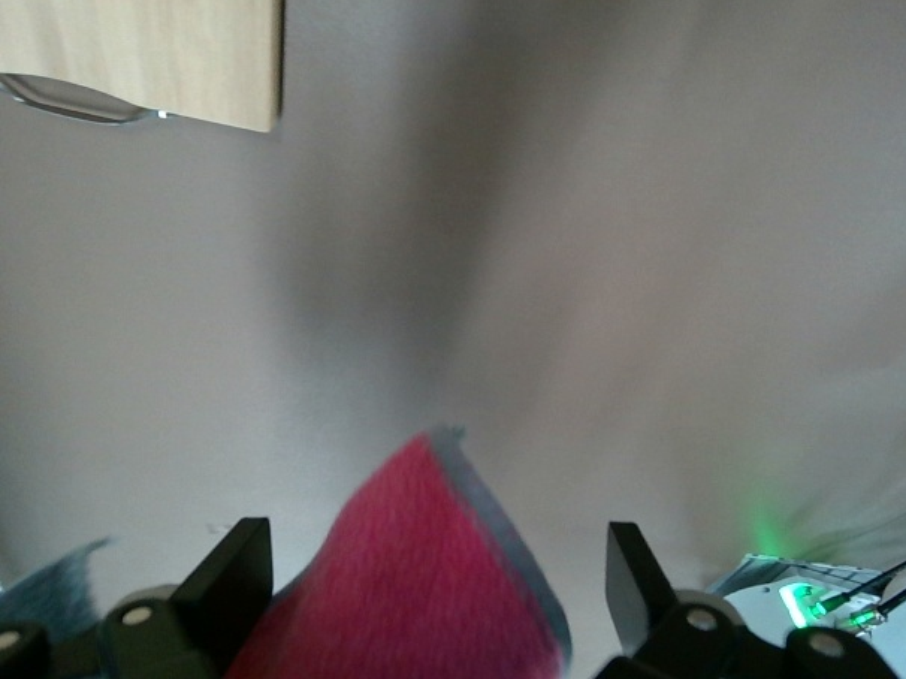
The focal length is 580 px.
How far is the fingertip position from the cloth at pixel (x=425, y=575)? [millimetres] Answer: 27 mm
